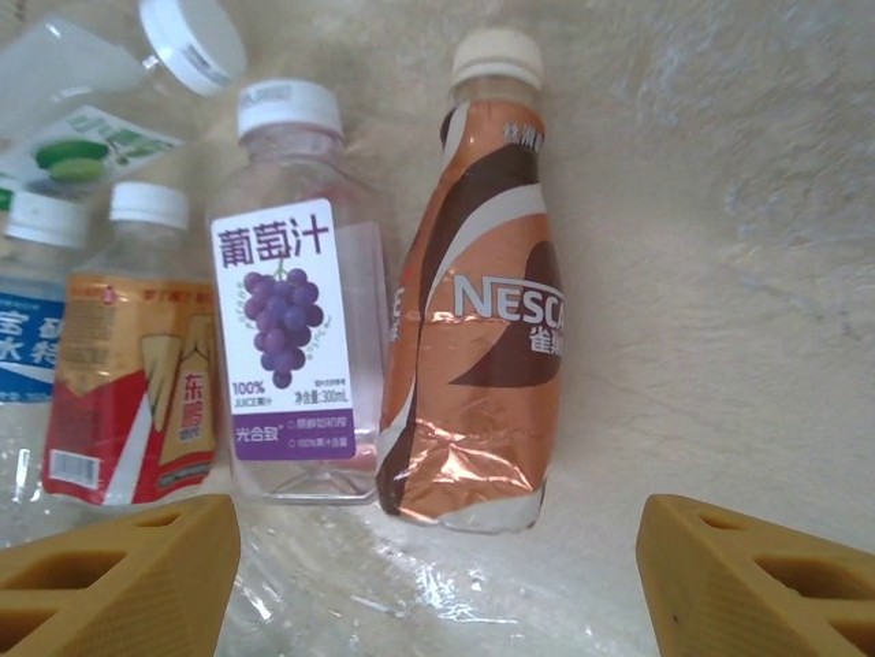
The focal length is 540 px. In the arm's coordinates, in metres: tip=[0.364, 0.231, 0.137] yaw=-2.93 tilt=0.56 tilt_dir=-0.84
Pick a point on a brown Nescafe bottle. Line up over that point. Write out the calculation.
Brown Nescafe bottle: pixel (479, 315)
Going straight down, the gripper lands at: (506, 446)
Offset right in the picture ≈ -0.008 m
Offset up in the picture ≈ 0.038 m
Picture right, in the arm's axes = (cos(yaw), sin(yaw)) = (cos(-2.93), sin(-2.93)) = (-0.978, -0.210)
Picture up, in the arm's axes = (-sin(yaw), cos(yaw)) = (0.210, -0.978)
Move = offset right * picture right + offset up * picture up = -0.008 * (-0.978, -0.210) + 0.038 * (0.210, -0.978) = (0.016, -0.035) m
Target = tip + move = (0.364, 0.231) + (0.016, -0.035) = (0.380, 0.196) m
Length of the move = sqrt(0.016^2 + (-0.035)^2) = 0.038 m
Lined up to begin with (within 0.02 m)? 0.038 >= 0.02, so no
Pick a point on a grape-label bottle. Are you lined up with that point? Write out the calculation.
Grape-label bottle: pixel (289, 344)
Going straight down, the gripper lands at: (506, 446)
Offset right in the picture ≈ -0.083 m
Offset up in the picture ≈ 0.028 m
Picture right, in the arm's axes = (cos(yaw), sin(yaw)) = (cos(-2.93), sin(-2.93)) = (-0.978, -0.210)
Picture up, in the arm's axes = (-sin(yaw), cos(yaw)) = (0.210, -0.978)
Move = offset right * picture right + offset up * picture up = -0.083 * (-0.978, -0.210) + 0.028 * (0.210, -0.978) = (0.087, -0.010) m
Target = tip + move = (0.364, 0.231) + (0.087, -0.010) = (0.451, 0.221) m
Length of the move = sqrt(0.087^2 + (-0.010)^2) = 0.088 m
Lined up (within 0.02 m)? 0.088 >= 0.02, so no
